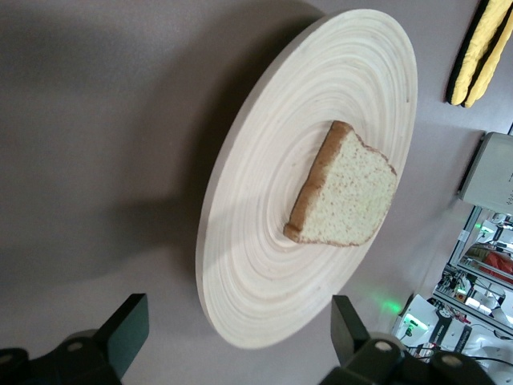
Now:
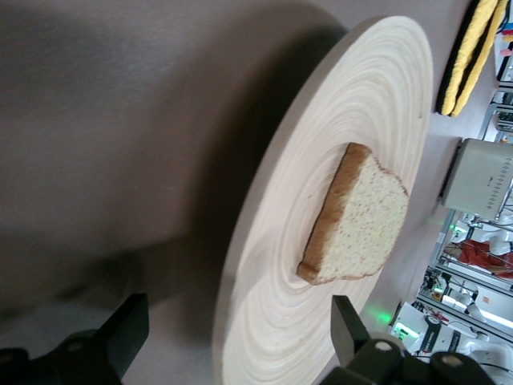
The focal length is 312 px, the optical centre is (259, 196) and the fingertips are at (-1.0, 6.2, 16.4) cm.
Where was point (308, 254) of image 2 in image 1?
[293, 216]
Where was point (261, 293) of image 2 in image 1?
[246, 242]
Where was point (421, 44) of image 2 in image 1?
[397, 33]
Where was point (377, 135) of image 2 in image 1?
[364, 116]
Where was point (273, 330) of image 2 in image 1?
[259, 277]
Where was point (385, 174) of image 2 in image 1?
[369, 151]
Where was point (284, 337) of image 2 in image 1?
[270, 286]
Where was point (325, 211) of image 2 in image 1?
[310, 179]
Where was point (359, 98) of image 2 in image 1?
[339, 80]
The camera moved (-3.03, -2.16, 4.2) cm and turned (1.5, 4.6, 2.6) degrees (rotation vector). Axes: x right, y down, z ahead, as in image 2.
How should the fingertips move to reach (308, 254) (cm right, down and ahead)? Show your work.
Match in image 1: (293, 216)
Lens distortion: small
Corrected for the turn = (293, 216) rotated by (-1.5, -4.6, -2.6) degrees = (269, 223)
Disparity in x = 269 - 308 = -39 px
Pixels from centre = 269 - 259 = 10 px
Depth = (focal length * move right - pixels from centre * move ahead) / disparity = (312 * (-3.03) - 10 * 4.2) / (-39) = (-945.36 - 42) / (-39) = -987.36 / (-39) = 25.3 cm
Right of the camera = (x - centre x) * depth / focal length = (308 - 259) * 25.3 / 312 = 4.0 cm
Down from the camera = (y - centre y) * depth / focal length = (254 - 196) * 25.3 / 312 = 4.7 cm
Offset = (right, down, depth) - fingertips = (4.0, 4.7, 25.3) - (-1.0, 6.2, 16.4) = (5.0, -1.5, 8.9) cm
If I closed now, would that point be between the fingertips? no
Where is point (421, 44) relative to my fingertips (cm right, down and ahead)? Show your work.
Match in image 1: (397, 33)
Lens distortion: small
Corrected for the turn = (397, 33) rotated by (-1.5, -4.6, -2.6) degrees = (360, 43)
Disparity in x = 360 - 421 = -61 px
Pixels from centre = 360 - 259 = 101 px
Depth = (focal length * move right - pixels from centre * move ahead) / disparity = (312 * (-3.03) - 101 * 4.2) / (-61) = (-945.36 - 424.2) / (-61) = -1369.56 / (-61) = 22.5 cm
Right of the camera ~ 11.9 cm
Down from the camera ~ -11.1 cm
Offset = (right, down, depth) - fingertips = (11.9, -11.1, 22.5) - (-1.0, 6.2, 16.4) = (12.9, -17.3, 6.1) cm
If I closed now, would that point be between the fingertips? no
